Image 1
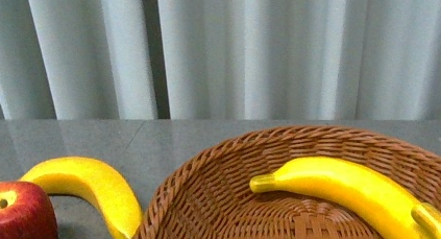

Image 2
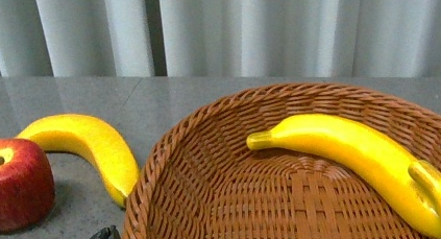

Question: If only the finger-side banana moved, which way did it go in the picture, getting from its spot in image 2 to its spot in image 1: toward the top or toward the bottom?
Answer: Toward the bottom.

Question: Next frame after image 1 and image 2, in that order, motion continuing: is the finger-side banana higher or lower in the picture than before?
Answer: Higher.

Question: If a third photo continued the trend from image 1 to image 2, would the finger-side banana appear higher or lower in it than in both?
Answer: Higher.

